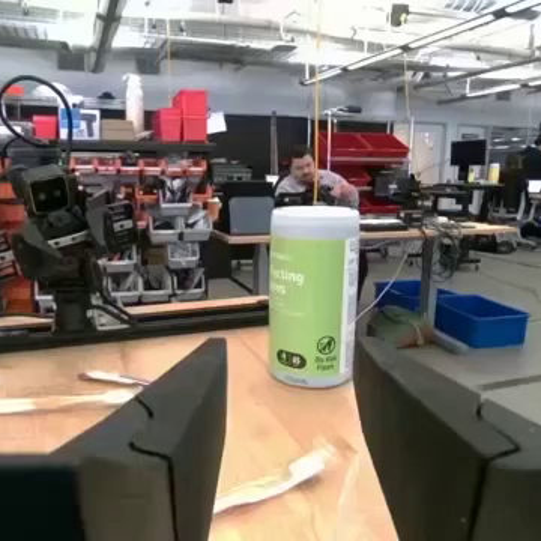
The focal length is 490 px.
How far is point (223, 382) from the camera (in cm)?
9.1
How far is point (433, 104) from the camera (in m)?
5.641
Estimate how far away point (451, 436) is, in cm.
6.5
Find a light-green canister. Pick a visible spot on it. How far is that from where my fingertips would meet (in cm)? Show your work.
Where the fingertips would meet: at (290, 356), depth ≈ 10.9 cm
Light-green canister: at (314, 295), depth ≈ 56.4 cm
Ahead = object depth - fingertip depth = 56.4 - 10.9 = 45.5 cm
Right of the fingertips ≈ 7.2 cm
Down from the fingertips ≈ 0.7 cm
Total distance = √(ahead² + right² + down²) = √(45.5² + 7.2² + 0.7²) = 46.1 cm
